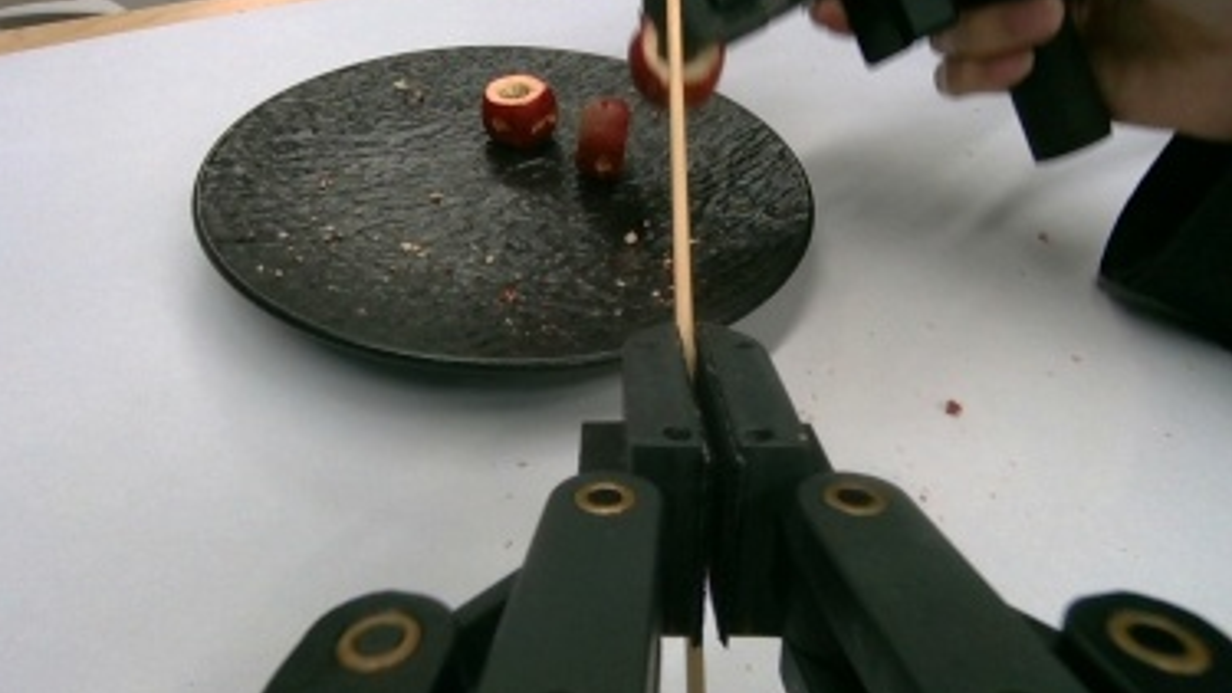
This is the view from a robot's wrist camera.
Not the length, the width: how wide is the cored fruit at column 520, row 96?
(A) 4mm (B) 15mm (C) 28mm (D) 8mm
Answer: (C) 28mm
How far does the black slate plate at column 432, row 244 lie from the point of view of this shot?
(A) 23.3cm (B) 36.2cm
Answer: (A) 23.3cm
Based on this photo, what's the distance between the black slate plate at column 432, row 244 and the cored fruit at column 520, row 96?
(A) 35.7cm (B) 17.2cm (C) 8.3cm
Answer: (C) 8.3cm
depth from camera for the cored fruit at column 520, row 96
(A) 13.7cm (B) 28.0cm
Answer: (B) 28.0cm
